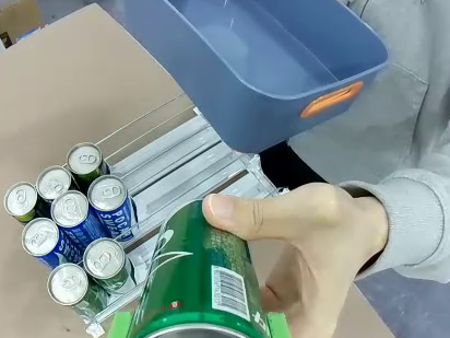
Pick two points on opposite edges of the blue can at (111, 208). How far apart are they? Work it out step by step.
Physical size ~ 4.9 cm
Edges: (98, 216), (131, 199)
Size in the image = sqrt((131 - 98)**2 + (216 - 199)**2) = 37 px
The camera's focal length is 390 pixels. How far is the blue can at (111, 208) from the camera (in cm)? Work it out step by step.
Depth = focal length * physical size / size in the image = 390 * 4.9 / 37 = 51.6 cm
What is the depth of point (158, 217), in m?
0.63
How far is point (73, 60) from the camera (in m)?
0.76
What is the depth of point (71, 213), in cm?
48.9
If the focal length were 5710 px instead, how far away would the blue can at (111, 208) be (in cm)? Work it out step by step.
Depth = focal length * physical size / size in the image = 5710 * 4.9 / 37 = 756.2 cm
